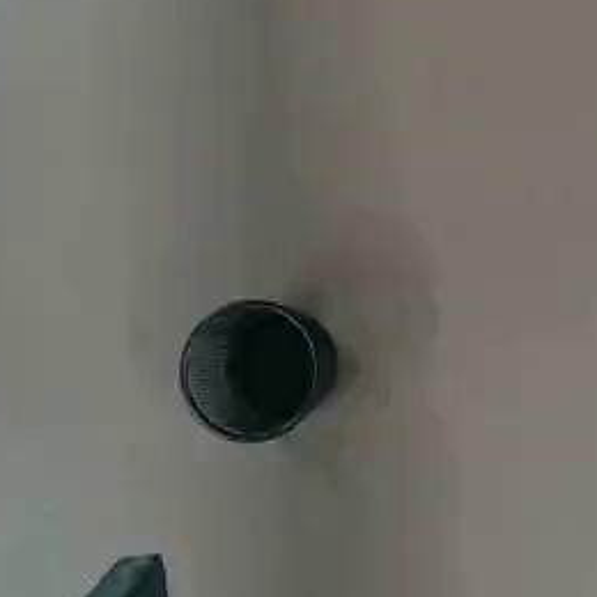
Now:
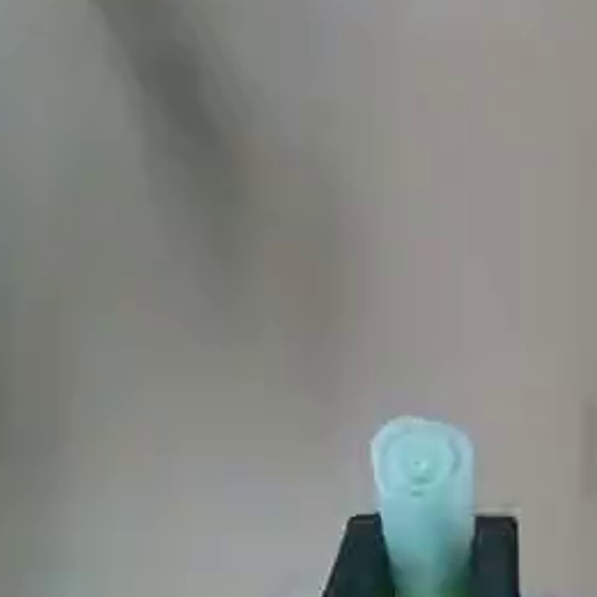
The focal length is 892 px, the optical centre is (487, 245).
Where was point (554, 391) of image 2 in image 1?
[107, 309]
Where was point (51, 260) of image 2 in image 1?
out of view
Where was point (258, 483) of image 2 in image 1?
out of view
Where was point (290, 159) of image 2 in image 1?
out of view
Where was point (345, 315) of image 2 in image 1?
out of view
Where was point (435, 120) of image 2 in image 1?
out of view
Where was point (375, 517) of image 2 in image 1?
on the gripper
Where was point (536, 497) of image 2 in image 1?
[106, 382]
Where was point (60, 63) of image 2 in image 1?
out of view
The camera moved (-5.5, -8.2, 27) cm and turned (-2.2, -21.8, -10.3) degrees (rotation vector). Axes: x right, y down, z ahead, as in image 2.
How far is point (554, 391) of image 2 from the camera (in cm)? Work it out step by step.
In image 1: (107, 309)
Lens distortion: small
Without the rotation = (107, 309) rotated by (2.2, 21.8, 10.3) degrees = (464, 236)
Parallax in y = 236 - 391 = -155 px
Pixels from centre = 236 - 245 = -9 px
Depth = (focal length × move down - pixels from centre × move ahead) / parallax = (892 × (-8.2) - (-9) × 27) / (-155) = (-7314.4 - (-243)) / (-155) = -7071.4 / (-155) = 45.6 cm
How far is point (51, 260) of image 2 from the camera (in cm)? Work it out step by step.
In image 1: out of view, so can't triangulate
Estimated depth ≈ 58.4 cm
